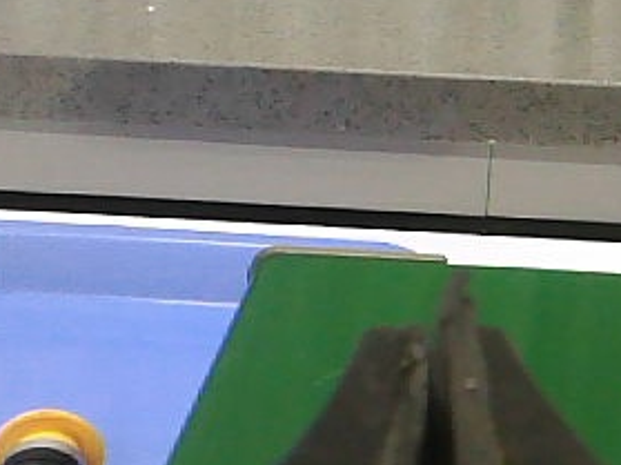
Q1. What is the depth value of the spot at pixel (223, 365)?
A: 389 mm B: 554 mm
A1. A: 389 mm

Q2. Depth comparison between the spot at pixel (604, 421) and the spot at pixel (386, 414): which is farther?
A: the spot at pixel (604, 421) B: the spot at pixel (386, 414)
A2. A: the spot at pixel (604, 421)

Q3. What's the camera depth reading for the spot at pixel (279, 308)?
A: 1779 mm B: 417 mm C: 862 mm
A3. B: 417 mm

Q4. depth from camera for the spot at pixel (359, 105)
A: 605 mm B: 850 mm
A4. A: 605 mm

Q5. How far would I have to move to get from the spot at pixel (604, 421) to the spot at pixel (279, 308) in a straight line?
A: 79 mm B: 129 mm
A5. B: 129 mm

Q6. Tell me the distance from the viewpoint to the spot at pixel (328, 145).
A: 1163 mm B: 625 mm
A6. B: 625 mm

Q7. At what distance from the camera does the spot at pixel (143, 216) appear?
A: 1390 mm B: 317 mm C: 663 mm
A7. C: 663 mm

